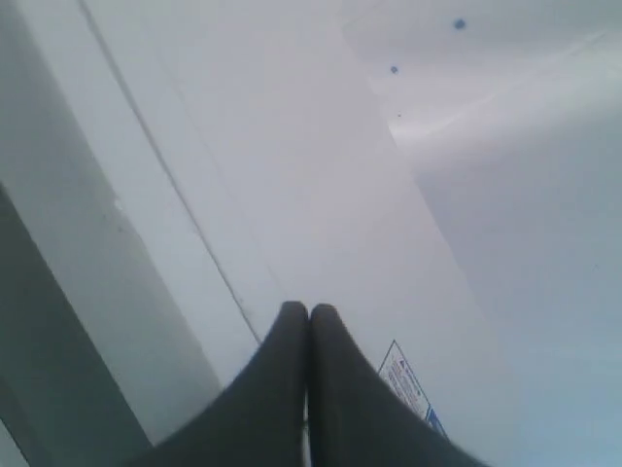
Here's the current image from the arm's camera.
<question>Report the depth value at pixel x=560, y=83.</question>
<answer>17.7 in</answer>
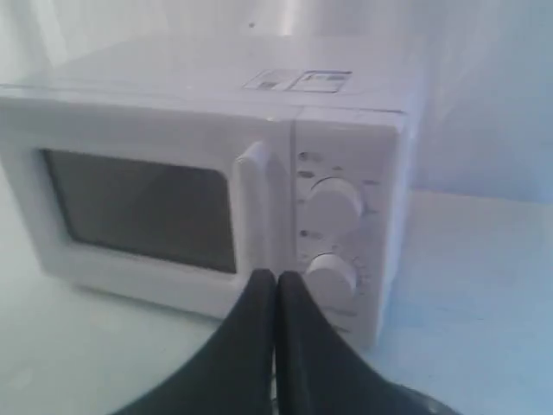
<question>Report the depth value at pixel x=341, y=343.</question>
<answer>3.2 in</answer>
